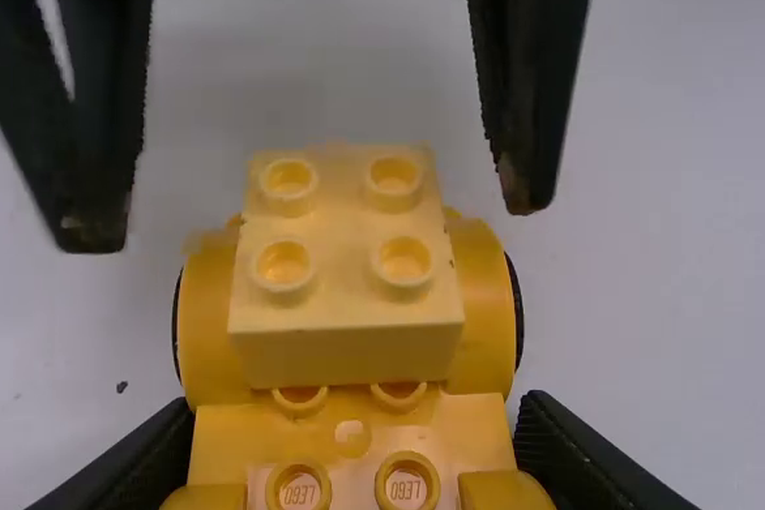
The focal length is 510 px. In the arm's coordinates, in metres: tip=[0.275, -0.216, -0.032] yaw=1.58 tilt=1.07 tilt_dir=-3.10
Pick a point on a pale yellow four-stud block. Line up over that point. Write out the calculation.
Pale yellow four-stud block: at (349, 260)
Going straight down, the gripper lands at: (361, 423)
Offset right in the picture ≈ 0.000 m
Offset up in the picture ≈ 0.014 m
Picture right, in the arm's axes = (cos(yaw), sin(yaw)) = (cos(1.58), sin(1.58)) = (-0.009, 1.000)
Picture up, in the arm's axes = (-sin(yaw), cos(yaw)) = (-1.000, -0.009)
Move = offset right × picture right + offset up × picture up = 0.000 × (-0.009, 1.000) + 0.014 × (-1.000, -0.009) = (-0.014, 0.000) m
Goal = tip + move = (0.275, -0.216) + (-0.014, 0.000) = (0.261, -0.216) m
Length of the move = √((-0.014)² + 0.000²) = 0.014 m
Lined up before moving (within 0.02 m)? 0.014 < 0.02, so yes
